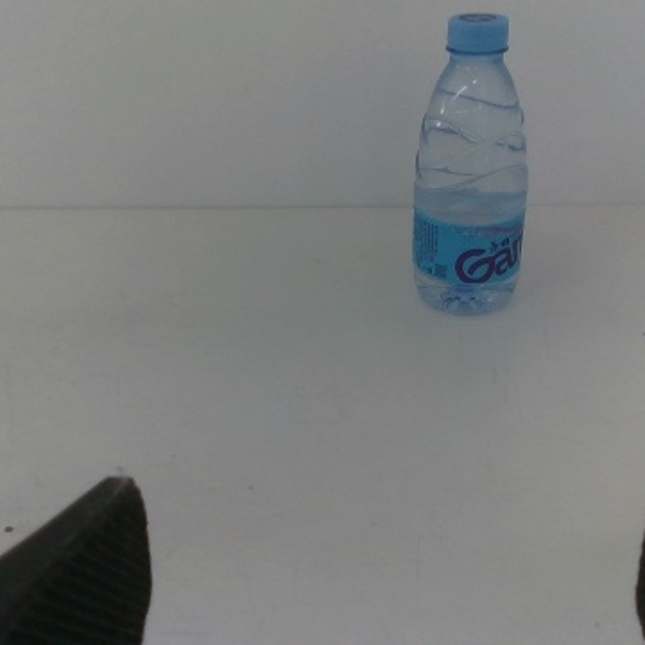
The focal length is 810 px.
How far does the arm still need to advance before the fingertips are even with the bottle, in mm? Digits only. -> 342
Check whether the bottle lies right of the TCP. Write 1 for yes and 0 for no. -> 1
